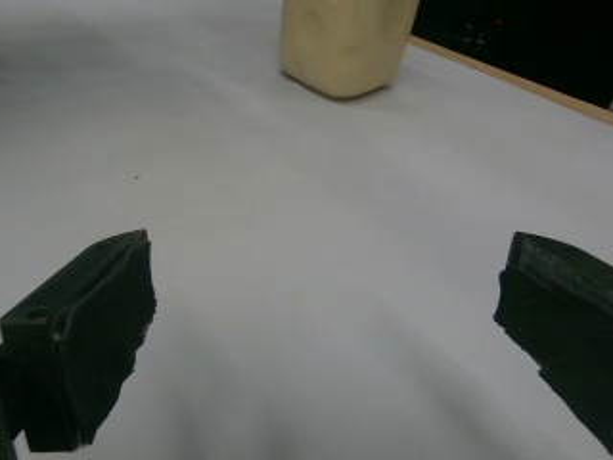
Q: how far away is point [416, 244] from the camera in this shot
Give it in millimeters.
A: Its depth is about 216 mm.
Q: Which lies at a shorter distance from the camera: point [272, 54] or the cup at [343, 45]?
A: It's the cup at [343, 45].
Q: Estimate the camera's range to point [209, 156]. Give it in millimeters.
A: About 252 mm from the camera.
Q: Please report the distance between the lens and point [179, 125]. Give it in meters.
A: Point [179, 125] sits about 0.275 m away.
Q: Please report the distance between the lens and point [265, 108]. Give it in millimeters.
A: About 310 mm.
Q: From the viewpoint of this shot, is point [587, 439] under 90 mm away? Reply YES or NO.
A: NO.
